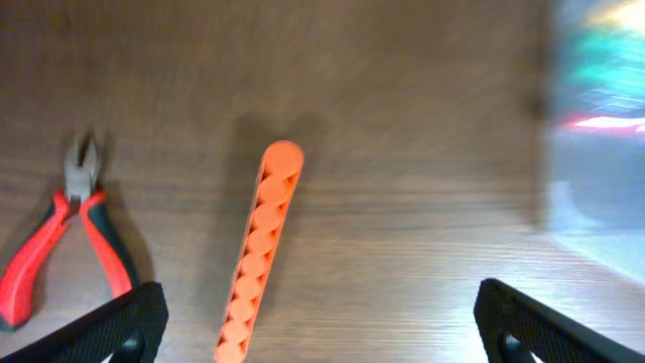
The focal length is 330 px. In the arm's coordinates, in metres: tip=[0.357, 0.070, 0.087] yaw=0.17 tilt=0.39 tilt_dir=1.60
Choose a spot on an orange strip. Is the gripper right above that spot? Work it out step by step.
Orange strip: pixel (283, 159)
Spot straight below the gripper: (313, 229)
Offset right in the image ≈ -0.015 m
Offset up in the image ≈ 0.039 m
Image right, in the arm's axes = (cos(yaw), sin(yaw)) = (cos(0.17), sin(0.17)) = (0.986, 0.169)
Image up, in the arm's axes = (-sin(yaw), cos(yaw)) = (-0.169, 0.986)
Move = offset right × image right + offset up × image up = -0.015 × (0.986, 0.169) + 0.039 × (-0.169, 0.986) = (-0.021, 0.036) m
Target = tip + move = (0.357, 0.070) + (-0.021, 0.036) = (0.336, 0.106) m
Length of the move = √((-0.021)² + 0.036²) = 0.042 m
Lined up (within 0.02 m)? 0.042 ≥ 0.02, so no
